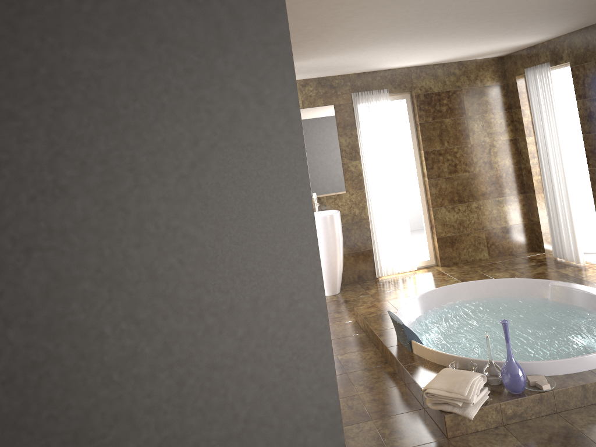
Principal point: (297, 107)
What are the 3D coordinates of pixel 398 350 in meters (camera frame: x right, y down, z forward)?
(0.75, 1.79, 3.71)

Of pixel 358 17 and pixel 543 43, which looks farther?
pixel 543 43

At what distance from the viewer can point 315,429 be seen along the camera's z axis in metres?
2.10

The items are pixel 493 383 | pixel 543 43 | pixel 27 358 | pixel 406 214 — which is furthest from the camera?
pixel 406 214

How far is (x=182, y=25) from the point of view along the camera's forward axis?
2172mm

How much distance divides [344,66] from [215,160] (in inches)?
139

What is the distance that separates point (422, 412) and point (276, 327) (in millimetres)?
1590

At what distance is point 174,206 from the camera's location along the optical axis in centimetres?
210

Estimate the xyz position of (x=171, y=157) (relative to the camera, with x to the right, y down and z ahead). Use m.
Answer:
(-0.53, 0.21, 2.11)

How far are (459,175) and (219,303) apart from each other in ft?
15.8

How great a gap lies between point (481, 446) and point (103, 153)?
2.48 m

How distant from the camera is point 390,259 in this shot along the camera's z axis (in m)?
6.02

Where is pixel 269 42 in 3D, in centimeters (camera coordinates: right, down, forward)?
(-12, -29, 222)

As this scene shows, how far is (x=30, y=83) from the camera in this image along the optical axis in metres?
2.06

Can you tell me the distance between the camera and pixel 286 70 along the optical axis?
222 centimetres

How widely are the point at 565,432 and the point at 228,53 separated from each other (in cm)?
269

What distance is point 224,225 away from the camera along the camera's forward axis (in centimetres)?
212

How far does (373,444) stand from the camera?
283 centimetres

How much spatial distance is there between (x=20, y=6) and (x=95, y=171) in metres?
0.75

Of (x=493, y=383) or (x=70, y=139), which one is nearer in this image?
(x=70, y=139)

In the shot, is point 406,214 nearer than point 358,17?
No

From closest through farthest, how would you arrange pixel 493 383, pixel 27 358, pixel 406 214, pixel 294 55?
pixel 27 358 < pixel 493 383 < pixel 294 55 < pixel 406 214

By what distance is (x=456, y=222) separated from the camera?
6.24 m
